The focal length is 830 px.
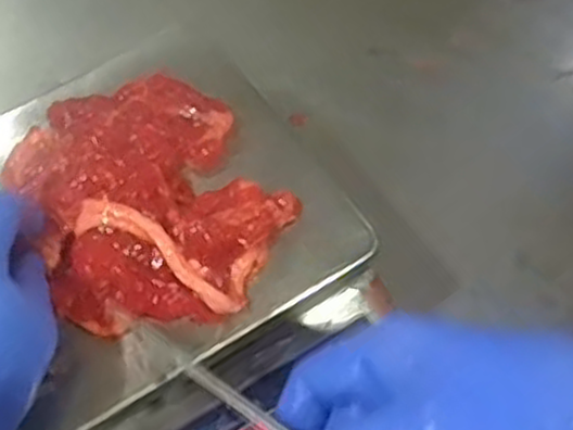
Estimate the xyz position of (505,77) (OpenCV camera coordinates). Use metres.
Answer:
(0.156, -0.101, 0.640)

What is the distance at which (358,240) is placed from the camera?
430mm

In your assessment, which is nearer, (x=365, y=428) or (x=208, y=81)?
(x=365, y=428)

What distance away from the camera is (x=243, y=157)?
1.484 ft

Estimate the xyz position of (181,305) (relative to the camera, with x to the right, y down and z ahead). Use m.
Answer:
(-0.051, 0.043, 0.394)

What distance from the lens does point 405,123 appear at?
616 mm

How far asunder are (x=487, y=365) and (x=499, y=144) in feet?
1.061

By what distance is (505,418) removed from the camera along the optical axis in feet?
1.007

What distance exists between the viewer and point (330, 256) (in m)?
0.422

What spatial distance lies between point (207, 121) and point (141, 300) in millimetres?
108

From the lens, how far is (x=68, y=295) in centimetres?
39.3

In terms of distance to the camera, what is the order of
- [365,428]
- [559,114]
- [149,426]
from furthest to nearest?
[559,114] > [149,426] > [365,428]

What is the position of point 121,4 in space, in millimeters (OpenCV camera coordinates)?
(-143, -181, 700)

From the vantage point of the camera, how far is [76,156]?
426 mm

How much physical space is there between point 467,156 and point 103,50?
0.303 metres

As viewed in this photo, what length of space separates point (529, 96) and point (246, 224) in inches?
12.32

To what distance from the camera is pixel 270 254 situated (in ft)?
1.379

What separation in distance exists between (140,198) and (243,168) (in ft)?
0.227

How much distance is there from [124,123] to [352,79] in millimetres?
239

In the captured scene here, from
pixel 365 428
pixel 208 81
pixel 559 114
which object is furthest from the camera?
pixel 559 114

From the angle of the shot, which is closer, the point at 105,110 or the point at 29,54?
the point at 105,110

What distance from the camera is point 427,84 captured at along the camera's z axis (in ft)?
2.078
